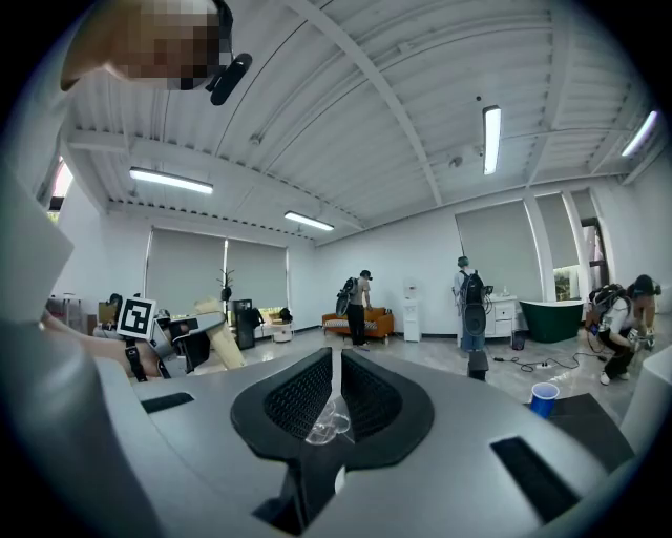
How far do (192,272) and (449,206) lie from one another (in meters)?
5.690

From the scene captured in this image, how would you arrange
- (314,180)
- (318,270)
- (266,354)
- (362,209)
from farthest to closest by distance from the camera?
1. (318,270)
2. (362,209)
3. (266,354)
4. (314,180)

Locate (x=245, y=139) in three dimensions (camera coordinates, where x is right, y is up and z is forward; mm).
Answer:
(-1063, 1525, 1362)

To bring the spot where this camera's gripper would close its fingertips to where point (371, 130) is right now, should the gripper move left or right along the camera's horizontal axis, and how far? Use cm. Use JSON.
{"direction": "right", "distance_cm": 40.0}

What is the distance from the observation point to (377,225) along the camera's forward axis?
366.2cm

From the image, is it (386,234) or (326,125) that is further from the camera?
(386,234)

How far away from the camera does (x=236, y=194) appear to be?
7.753ft

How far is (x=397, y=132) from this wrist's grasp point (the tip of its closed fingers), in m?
2.263

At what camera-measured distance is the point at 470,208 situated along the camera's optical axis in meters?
2.481

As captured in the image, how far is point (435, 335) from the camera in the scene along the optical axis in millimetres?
2796

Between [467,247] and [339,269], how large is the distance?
3193mm

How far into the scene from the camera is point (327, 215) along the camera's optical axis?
353.0 cm

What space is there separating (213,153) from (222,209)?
4.990ft

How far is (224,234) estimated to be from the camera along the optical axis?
327.4 centimetres

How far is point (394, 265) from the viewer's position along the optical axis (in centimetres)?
350.7

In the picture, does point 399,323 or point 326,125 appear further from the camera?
point 399,323

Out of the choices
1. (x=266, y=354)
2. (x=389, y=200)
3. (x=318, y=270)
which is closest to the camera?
(x=266, y=354)

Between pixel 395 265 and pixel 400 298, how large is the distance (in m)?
0.770

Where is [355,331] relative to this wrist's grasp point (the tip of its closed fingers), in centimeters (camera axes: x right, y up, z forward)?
(36.4, -112.2, 282.3)

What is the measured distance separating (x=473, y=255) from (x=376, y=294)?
7.407ft

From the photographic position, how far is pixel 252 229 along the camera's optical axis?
12.075ft

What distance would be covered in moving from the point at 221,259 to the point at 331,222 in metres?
2.833

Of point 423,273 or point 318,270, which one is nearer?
point 423,273

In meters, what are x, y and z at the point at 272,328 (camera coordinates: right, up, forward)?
(-1.596, -1.427, 3.630)

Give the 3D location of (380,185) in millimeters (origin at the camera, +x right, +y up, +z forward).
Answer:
(757, 1479, 2492)

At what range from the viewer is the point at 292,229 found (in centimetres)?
415.6

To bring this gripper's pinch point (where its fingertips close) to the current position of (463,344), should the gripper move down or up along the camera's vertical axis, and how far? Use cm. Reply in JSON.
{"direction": "down", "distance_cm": 109.3}
